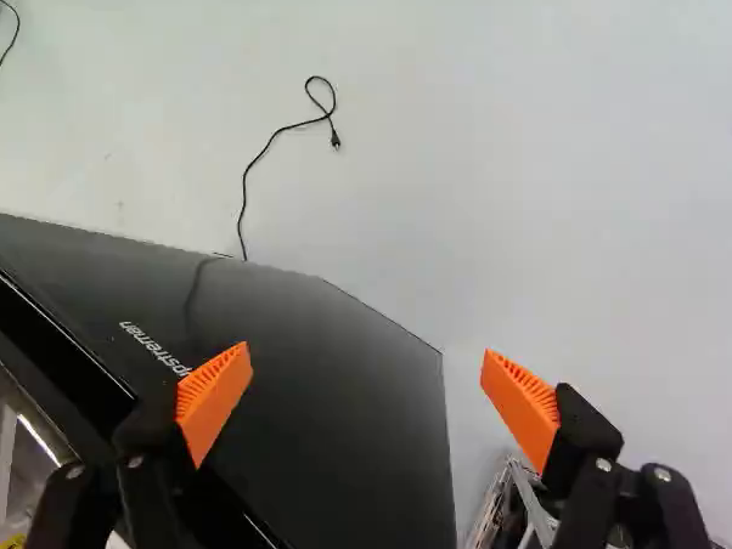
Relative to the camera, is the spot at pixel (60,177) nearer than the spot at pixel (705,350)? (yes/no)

no

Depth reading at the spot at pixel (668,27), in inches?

32.1 inches

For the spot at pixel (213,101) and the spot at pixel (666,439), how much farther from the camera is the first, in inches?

18.3 inches

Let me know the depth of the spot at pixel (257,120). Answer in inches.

43.6 inches

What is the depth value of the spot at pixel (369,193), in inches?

38.3 inches

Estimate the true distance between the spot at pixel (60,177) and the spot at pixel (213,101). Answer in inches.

33.9 inches

